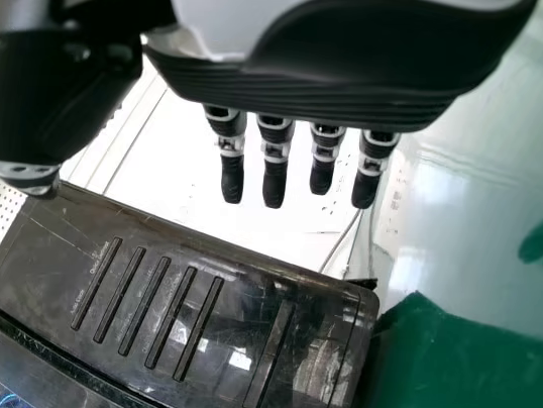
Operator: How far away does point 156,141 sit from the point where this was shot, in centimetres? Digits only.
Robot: 80.8
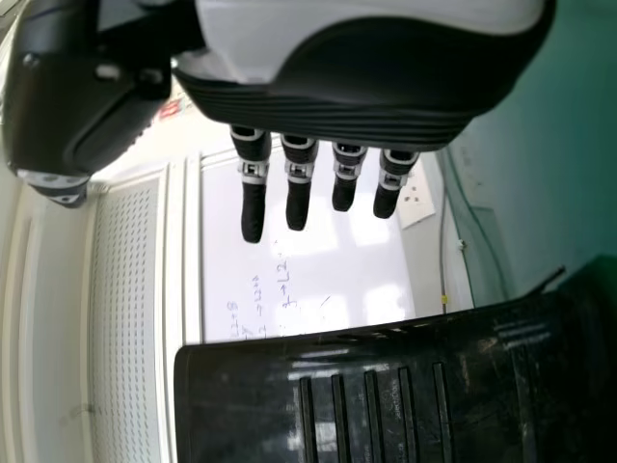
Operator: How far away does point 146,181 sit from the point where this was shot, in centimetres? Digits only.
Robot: 85.6
